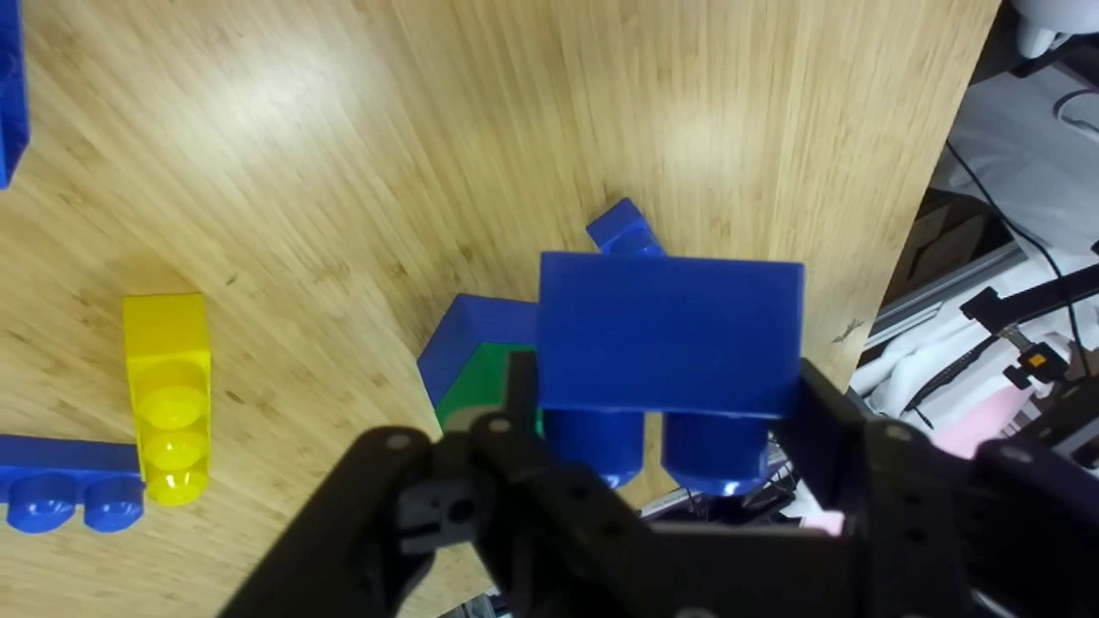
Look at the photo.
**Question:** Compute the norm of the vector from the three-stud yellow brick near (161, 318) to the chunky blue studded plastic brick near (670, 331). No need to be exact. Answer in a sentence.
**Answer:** The segment joining the three-stud yellow brick near (161, 318) and the chunky blue studded plastic brick near (670, 331) has a length of 9 inches.

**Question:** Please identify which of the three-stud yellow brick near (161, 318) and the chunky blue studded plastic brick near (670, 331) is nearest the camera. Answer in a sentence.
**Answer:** Between the three-stud yellow brick near (161, 318) and the chunky blue studded plastic brick near (670, 331), the one closer to the camera is the chunky blue studded plastic brick.

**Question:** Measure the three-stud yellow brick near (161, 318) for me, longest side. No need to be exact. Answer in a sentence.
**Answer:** The true length of the three-stud yellow brick near (161, 318), not its pixel size, is 4 inches.

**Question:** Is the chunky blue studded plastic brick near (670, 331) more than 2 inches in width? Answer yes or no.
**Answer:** No

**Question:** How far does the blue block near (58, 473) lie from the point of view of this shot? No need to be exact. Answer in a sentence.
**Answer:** The blue block near (58, 473) appears at a camera distance of 13 inches.

